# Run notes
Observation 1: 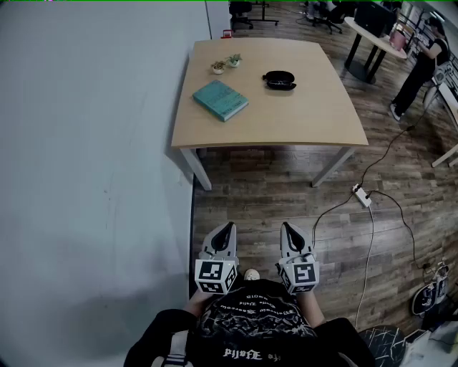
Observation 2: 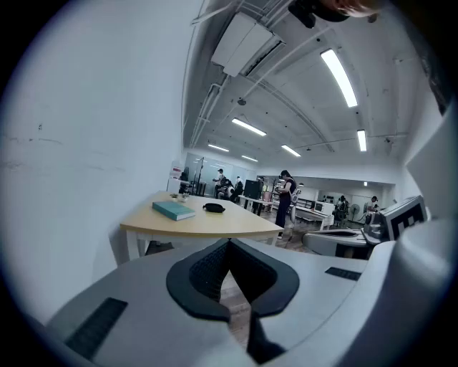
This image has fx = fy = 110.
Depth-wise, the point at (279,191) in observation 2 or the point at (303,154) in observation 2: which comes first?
The point at (279,191) in observation 2 and the point at (303,154) in observation 2 differ in depth, and the closer of them is the point at (279,191) in observation 2.
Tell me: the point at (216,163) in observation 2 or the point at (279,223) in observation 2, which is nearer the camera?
Between the point at (279,223) in observation 2 and the point at (216,163) in observation 2, the nearer to the camera turns out to be the point at (279,223) in observation 2.
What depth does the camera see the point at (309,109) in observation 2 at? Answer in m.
The camera is separated from the point at (309,109) in observation 2 by 2.2 meters.
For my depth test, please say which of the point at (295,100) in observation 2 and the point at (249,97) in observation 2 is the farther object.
Of the point at (295,100) in observation 2 and the point at (249,97) in observation 2, the more remote from the camera is the point at (249,97) in observation 2.
